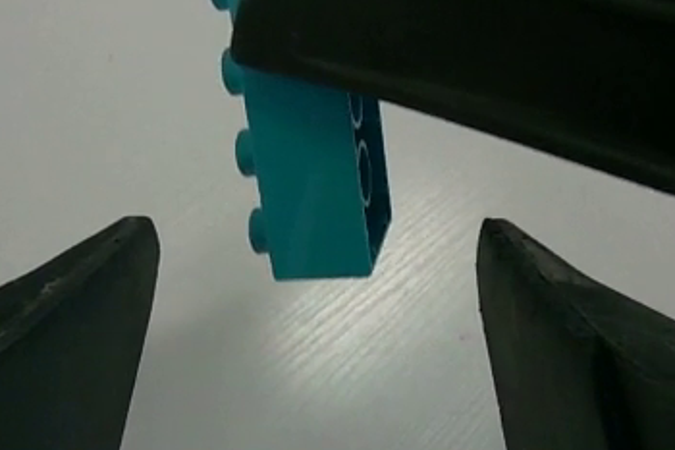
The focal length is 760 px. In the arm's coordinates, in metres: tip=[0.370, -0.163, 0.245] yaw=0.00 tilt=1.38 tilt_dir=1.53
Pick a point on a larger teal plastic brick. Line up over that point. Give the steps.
Larger teal plastic brick: pixel (309, 147)
Where the gripper would land: (313, 232)
Error right in the picture: about -0.005 m
Error up in the picture: about 0.007 m
Picture right, in the arm's axes = (cos(yaw), sin(yaw)) = (cos(0.00), sin(0.00)) = (1.000, 0.000)
Picture up, in the arm's axes = (-sin(yaw), cos(yaw)) = (0.000, 1.000)
Move = error right * picture right + error up * picture up = -0.005 * (1.000, 0.000) + 0.007 * (0.000, 1.000) = (-0.005, 0.007) m
New position = tip + move = (0.370, -0.163) + (-0.005, 0.007) = (0.365, -0.156) m
Length of the move = sqrt((-0.005)^2 + 0.007^2) = 0.009 m
Already lined up (within 0.02 m)? 0.009 < 0.02, so yes
